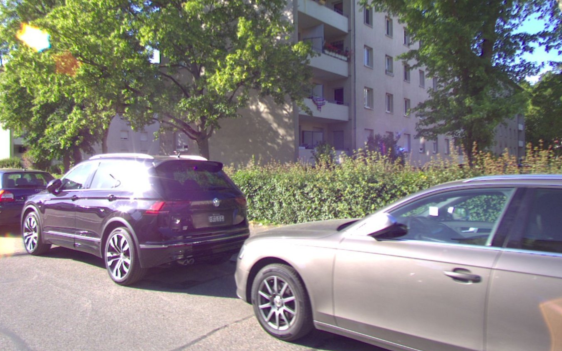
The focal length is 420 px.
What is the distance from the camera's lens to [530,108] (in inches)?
586

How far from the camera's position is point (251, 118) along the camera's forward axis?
23.4 metres

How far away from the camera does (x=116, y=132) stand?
58278mm

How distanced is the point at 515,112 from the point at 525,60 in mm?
5010

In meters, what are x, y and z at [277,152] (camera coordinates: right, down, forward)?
(-0.21, -1.20, 22.38)

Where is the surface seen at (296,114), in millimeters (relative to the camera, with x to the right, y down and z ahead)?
(798, -3122, 21884)

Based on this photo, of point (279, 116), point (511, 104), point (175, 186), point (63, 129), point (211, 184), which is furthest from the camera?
point (63, 129)

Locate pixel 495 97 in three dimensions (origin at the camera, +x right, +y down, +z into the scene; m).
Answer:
(8.45, -3.03, 16.97)

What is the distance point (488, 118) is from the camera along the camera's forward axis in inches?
638

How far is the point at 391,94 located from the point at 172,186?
28.7m

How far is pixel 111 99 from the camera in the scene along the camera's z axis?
613 inches

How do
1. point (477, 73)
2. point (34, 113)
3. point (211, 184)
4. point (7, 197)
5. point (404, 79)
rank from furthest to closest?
point (404, 79)
point (34, 113)
point (477, 73)
point (7, 197)
point (211, 184)

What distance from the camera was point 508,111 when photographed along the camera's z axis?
15.6 metres

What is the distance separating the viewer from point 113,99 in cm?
1565

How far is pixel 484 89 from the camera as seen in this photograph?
1699 centimetres

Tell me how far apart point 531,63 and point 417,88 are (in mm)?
19118

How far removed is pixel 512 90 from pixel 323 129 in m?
12.3

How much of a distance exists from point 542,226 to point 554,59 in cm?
1955

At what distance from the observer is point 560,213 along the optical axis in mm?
3627

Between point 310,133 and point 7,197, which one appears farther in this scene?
point 310,133

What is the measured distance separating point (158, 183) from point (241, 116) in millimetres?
19149

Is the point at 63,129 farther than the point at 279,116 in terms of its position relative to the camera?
Yes

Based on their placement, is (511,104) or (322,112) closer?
(511,104)
